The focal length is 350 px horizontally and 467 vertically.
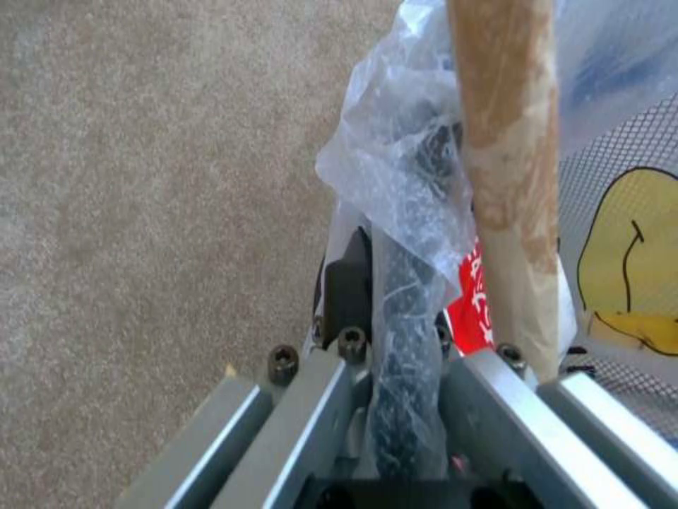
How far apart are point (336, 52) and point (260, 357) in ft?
1.261

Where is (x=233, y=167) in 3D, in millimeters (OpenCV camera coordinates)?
(-131, -84, 430)

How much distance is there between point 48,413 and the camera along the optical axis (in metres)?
0.298

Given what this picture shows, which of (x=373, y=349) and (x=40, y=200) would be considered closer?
(x=373, y=349)

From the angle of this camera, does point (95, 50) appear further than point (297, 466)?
Yes

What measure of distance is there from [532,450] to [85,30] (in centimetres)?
56.1

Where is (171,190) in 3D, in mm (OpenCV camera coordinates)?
(-192, -57, 394)

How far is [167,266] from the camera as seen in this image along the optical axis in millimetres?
367

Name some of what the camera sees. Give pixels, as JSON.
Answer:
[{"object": "yellow wrapper", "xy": [635, 275]}]

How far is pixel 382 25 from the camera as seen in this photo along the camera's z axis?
606mm

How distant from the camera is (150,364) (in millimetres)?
334

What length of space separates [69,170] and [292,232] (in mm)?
245

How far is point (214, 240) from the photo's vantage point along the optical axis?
39.4 centimetres

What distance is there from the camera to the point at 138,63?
0.435 m

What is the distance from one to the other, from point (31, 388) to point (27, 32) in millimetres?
319

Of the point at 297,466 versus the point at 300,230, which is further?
the point at 300,230

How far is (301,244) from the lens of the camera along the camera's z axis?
426 millimetres

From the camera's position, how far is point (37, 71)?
0.392 m
